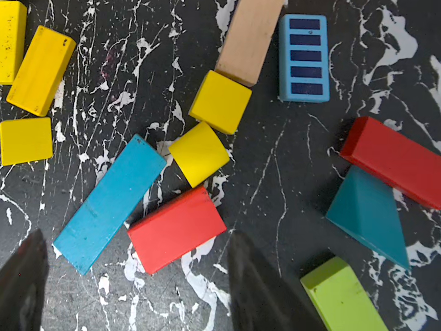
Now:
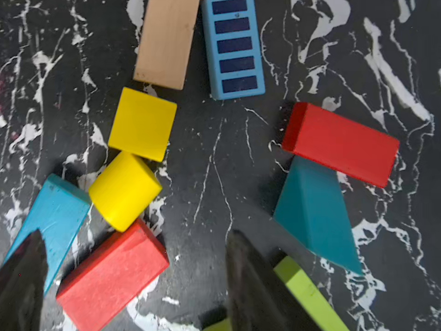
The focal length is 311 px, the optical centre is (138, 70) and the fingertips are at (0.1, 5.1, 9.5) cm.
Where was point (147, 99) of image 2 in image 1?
[227, 81]
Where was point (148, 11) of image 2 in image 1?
[234, 20]
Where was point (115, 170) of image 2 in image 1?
[193, 135]
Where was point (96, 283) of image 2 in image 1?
[159, 231]
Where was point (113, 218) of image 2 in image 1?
[188, 172]
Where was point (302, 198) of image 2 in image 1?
[356, 202]
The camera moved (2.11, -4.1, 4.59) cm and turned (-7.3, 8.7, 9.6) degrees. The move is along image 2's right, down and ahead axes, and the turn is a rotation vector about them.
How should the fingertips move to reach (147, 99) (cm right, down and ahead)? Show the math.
In image 1: (227, 81)
Lens distortion: small
Without the rotation = (227, 81) rotated by (7.3, -8.7, -9.6) degrees = (176, 31)
Parallax in y = 31 - 99 = -68 px
Pixels from centre = 31 - 70 = -39 px
Depth = (focal length * move down - pixels from centre * move ahead) / parallax = (311 * (-4.1) - (-39) * 4.59) / (-68) = (-1275.1 - (-179.01)) / (-68) = -1096.09 / (-68) = 16.1 cm
Right of the camera = (x - centre x) * depth / focal length = (147 - 138) * 16.1 / 311 = 0.5 cm
Down from the camera = (y - centre y) * depth / focal length = (99 - 70) * 16.1 / 311 = 1.5 cm
Offset = (right, down, depth) - fingertips = (0.5, 1.5, 16.1) - (0.1, 5.1, 9.5) = (0.4, -3.6, 6.6) cm
Between the fingers? no
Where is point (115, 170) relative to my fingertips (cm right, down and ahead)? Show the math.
In image 1: (193, 135)
Lens distortion: small
Without the rotation = (193, 135) rotated by (7.3, -8.7, -9.6) degrees = (151, 88)
Parallax in y = 88 - 170 = -82 px
Pixels from centre = 88 - 70 = 18 px
Depth = (focal length * move down - pixels from centre * move ahead) / parallax = (311 * (-4.1) - 18 * 4.59) / (-82) = (-1275.1 - 82.62) / (-82) = -1357.72 / (-82) = 16.6 cm
Right of the camera: about -1.2 cm
Down from the camera: about 5.0 cm
Offset = (right, down, depth) - fingertips = (-1.2, 5.0, 16.6) - (0.1, 5.1, 9.5) = (-1.3, -0.1, 7.1) cm
Between the fingers? no
